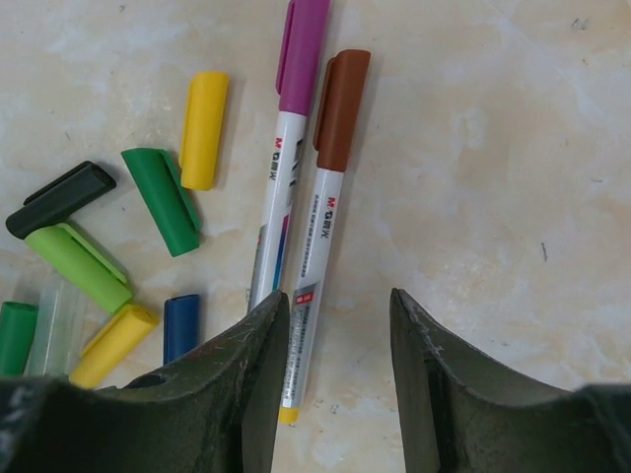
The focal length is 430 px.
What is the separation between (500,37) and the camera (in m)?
0.15

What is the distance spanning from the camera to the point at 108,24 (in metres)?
0.16

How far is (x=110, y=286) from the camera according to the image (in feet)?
0.55

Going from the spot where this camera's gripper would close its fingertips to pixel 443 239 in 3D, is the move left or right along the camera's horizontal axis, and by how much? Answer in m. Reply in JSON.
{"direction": "right", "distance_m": 0.040}

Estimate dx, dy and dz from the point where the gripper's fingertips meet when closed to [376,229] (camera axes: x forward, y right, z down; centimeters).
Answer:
(1.4, 1.5, -2.4)

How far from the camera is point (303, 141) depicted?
0.16 metres

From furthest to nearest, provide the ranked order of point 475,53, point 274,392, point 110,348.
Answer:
point 110,348 > point 475,53 > point 274,392

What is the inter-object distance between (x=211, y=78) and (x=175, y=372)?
0.11m

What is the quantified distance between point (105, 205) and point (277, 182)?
0.07 metres

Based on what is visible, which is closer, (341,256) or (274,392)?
(274,392)

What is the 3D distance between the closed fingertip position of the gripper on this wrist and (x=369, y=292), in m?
0.02

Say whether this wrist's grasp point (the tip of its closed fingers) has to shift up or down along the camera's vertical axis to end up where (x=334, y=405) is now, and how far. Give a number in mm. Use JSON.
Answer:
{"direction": "down", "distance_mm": 48}

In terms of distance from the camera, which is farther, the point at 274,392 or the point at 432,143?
the point at 432,143

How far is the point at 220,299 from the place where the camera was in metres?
0.17

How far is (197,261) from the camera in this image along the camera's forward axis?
0.17m

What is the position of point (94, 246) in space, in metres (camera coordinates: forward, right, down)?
(0.174, -0.086, 0.004)

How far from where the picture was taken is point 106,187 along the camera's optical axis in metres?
0.16

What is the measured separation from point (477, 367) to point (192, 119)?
0.12 metres

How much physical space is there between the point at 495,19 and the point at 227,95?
0.10m

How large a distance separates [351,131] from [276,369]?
84mm

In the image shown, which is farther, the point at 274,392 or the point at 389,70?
the point at 389,70

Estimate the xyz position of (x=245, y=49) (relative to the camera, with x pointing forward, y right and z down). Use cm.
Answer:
(15.7, -2.5, -6.8)

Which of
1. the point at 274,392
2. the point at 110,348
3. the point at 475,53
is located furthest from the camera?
the point at 110,348

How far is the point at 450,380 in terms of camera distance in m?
0.07

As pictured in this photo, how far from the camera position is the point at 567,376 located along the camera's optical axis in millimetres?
164

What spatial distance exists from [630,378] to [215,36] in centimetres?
21.0

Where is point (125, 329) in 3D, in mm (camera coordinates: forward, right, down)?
(167, -72, 35)
